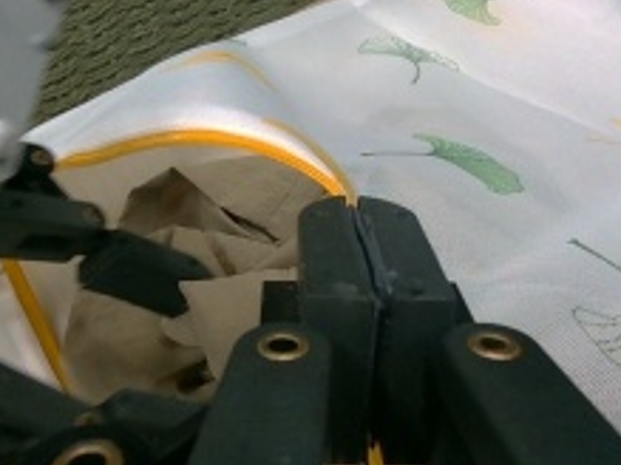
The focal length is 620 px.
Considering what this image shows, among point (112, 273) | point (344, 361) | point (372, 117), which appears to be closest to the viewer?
point (344, 361)

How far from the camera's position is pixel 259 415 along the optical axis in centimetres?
7.8

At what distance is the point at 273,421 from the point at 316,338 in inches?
0.76

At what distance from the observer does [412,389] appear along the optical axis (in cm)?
10.4

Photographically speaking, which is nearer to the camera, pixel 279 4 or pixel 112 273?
pixel 112 273

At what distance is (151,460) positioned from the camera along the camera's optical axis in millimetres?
74

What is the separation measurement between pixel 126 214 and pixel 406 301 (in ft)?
0.632

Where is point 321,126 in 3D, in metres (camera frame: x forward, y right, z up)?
(0.336, 0.006, 0.058)

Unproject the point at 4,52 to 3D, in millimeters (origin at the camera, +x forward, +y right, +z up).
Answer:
(83, -43, 25)

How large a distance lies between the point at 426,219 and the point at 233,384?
0.768ft

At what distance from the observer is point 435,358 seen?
9.5 cm

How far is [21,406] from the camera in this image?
0.135 m

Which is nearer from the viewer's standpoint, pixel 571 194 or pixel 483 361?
pixel 483 361

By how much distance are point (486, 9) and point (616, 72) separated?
0.286ft

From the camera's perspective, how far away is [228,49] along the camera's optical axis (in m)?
0.353

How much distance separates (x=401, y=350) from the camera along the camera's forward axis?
103 mm

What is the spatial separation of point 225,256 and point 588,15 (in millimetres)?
288

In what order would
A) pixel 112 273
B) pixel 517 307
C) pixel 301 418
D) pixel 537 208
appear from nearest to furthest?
pixel 301 418 → pixel 112 273 → pixel 517 307 → pixel 537 208

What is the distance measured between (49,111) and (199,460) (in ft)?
0.952

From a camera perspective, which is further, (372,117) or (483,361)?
(372,117)

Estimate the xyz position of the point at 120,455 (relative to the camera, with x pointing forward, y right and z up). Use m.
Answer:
(0.074, -0.023, -0.027)

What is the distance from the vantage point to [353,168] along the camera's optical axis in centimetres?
32.2

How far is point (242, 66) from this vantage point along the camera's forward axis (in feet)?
1.116
